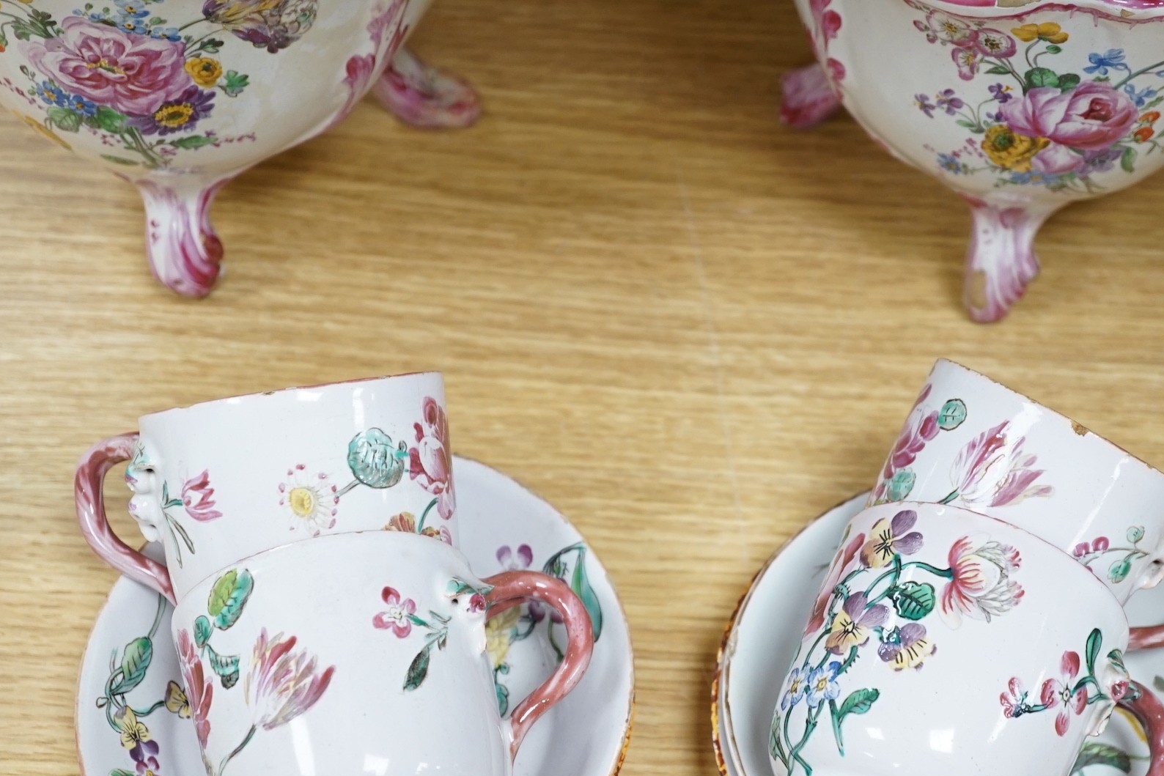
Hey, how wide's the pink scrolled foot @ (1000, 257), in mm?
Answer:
19 mm
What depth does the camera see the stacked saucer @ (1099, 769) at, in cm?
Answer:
50.7 cm
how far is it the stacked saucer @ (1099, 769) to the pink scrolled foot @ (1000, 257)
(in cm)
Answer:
14.9 cm
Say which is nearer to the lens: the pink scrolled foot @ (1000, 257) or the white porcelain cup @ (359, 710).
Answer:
The white porcelain cup
